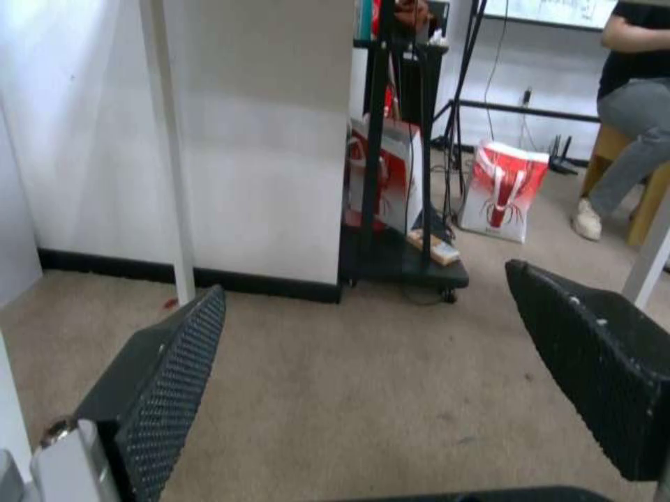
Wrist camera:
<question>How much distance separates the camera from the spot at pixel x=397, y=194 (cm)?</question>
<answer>110.9 cm</answer>
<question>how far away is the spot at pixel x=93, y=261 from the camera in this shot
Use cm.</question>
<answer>100.2 cm</answer>
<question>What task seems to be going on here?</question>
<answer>No clear task; the gripper is open and empty</answer>
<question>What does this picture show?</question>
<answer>A robot gripper's two dark textured fingers are held open above a beige carpeted floor, with a white wall, a black wheeled stand, red-and-white bags and a seated person in the background.</answer>
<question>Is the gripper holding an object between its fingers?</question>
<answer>No, there is nothing between the gripper's fingers.</answer>
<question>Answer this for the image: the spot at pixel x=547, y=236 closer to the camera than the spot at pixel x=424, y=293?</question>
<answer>No</answer>
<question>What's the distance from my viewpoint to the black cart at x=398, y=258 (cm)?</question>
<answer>111.3 cm</answer>
